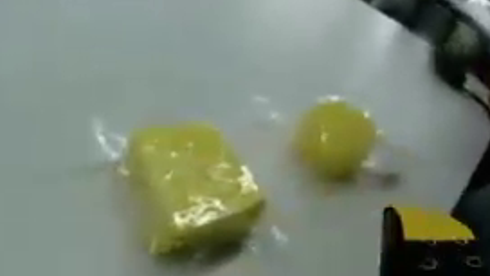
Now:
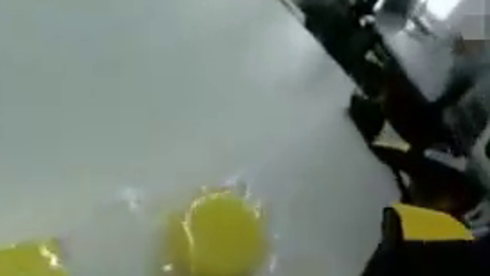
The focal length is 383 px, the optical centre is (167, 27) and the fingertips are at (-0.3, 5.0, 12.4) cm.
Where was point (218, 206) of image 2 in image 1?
[333, 106]
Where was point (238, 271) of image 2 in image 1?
[359, 151]
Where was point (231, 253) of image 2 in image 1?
[350, 137]
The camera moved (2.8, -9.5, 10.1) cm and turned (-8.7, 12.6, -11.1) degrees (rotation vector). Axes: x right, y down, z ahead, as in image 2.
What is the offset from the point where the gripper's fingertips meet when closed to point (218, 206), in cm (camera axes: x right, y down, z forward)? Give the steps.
Match in image 1: (333, 106)
Lens distortion: large, but it has little effect on this depth
Without the rotation = (333, 106) rotated by (8.7, -12.6, 11.1) degrees = (227, 64)
Parallax in y = 64 - 206 = -142 px
Pixels from centre = 64 - 27 = 37 px
Depth = (focal length × move down - pixels from centre × move ahead) / parallax = (383 × (-9.5) - 37 × 10.1) / (-142) = (-3638.5 - 373.7) / (-142) = -4012.2 / (-142) = 28.3 cm
Right of the camera ≈ 4.1 cm
Down from the camera ≈ 14.5 cm
Offset = (right, down, depth) - fingertips = (4.1, 14.5, 28.3) - (-0.3, 5.0, 12.4) = (4.4, 9.5, 15.9) cm
Between the fingers? no
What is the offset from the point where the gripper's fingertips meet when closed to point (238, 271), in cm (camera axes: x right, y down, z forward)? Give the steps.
Match in image 1: (359, 151)
Lens distortion: too large to triangulate
Estimated depth ≈ 24.2 cm
Right of the camera ≈ 5.4 cm
Down from the camera ≈ 18.4 cm
Offset = (right, down, depth) - fingertips = (5.4, 18.4, 24.2) - (-0.3, 5.0, 12.4) = (5.7, 13.4, 11.8) cm
Between the fingers? no
